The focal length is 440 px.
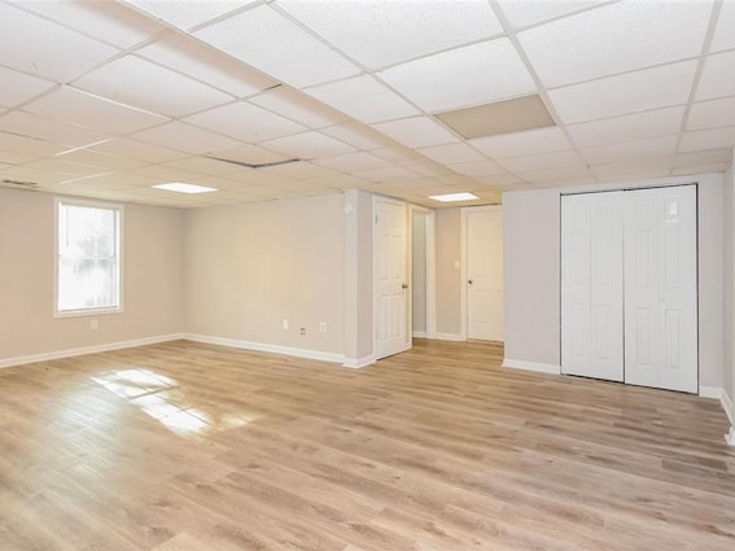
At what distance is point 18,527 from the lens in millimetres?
2295

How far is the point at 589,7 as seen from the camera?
164 centimetres

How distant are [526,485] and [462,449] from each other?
1.99 ft

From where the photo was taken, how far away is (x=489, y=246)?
308 inches

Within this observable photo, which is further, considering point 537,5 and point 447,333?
point 447,333

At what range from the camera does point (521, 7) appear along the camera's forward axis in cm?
164

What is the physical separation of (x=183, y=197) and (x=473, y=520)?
19.7 feet

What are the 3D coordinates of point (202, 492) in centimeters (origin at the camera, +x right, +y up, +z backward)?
(-101, -132, -267)

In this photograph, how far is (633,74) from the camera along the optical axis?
2209 millimetres

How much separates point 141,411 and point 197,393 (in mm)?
652

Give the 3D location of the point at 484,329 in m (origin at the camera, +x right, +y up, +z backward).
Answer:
(2.08, -0.97, -7.86)

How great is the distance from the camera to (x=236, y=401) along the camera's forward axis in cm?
444

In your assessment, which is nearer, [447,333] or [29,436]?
[29,436]

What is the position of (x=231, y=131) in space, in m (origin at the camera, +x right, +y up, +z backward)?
(-1.04, 1.09, -3.33)

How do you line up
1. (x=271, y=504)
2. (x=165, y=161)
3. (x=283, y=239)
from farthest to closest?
(x=283, y=239), (x=165, y=161), (x=271, y=504)

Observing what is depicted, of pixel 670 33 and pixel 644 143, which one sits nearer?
pixel 670 33

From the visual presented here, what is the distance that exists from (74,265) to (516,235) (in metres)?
6.55

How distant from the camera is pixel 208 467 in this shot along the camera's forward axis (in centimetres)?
299

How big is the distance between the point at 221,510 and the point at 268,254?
4.89 m

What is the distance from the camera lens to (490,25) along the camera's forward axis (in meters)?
1.77

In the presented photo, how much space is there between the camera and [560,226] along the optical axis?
5.53m

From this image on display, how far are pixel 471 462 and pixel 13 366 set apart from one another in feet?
20.3

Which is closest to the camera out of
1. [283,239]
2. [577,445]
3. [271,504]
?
[271,504]
